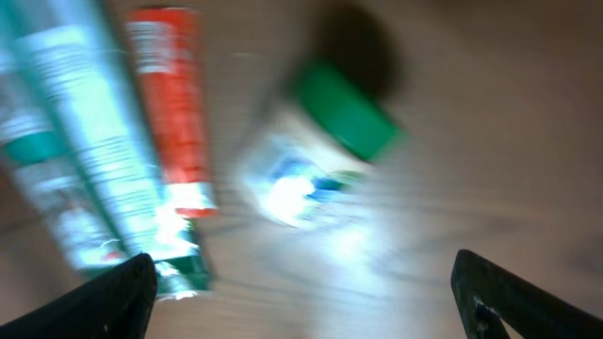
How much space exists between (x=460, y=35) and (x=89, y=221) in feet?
1.06

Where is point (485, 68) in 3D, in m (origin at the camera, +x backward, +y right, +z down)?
(-0.186, 0.115, -0.061)

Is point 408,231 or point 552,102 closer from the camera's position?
point 552,102

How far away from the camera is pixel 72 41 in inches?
8.37

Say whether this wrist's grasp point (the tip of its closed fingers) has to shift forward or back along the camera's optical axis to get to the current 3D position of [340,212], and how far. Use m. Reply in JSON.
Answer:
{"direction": "forward", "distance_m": 0.145}

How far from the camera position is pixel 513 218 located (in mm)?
217

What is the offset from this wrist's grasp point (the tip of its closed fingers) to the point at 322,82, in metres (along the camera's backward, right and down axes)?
(-0.059, 0.012, -0.078)

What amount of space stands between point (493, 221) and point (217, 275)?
23.5cm

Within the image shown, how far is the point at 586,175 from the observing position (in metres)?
0.20

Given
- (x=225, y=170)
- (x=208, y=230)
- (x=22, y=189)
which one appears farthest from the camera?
(x=22, y=189)

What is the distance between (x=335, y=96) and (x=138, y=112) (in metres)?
0.16

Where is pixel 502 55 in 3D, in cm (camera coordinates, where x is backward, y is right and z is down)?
(-18.2, 12.3, -6.8)

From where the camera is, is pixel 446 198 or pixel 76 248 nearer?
pixel 446 198

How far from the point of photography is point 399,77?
0.645 ft

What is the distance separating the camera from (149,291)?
0.300 ft

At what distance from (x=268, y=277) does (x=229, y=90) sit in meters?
0.17

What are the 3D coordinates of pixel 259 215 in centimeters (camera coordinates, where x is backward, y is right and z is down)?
(-25.3, -3.2, 3.9)

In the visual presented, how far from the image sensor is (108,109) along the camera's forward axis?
227mm

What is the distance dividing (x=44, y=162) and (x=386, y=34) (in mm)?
284

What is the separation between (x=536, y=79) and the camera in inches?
7.23

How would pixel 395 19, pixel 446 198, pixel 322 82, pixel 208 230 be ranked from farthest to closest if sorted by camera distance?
1. pixel 208 230
2. pixel 446 198
3. pixel 395 19
4. pixel 322 82

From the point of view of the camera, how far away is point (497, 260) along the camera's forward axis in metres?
0.23

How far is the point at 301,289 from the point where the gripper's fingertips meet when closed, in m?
0.20

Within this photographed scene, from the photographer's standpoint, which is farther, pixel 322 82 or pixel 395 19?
pixel 395 19

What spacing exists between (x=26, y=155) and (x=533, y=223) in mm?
400

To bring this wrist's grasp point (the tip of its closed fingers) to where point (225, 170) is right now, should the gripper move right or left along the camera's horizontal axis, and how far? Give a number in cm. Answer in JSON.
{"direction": "left", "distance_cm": 5.8}

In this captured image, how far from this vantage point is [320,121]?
15.4cm
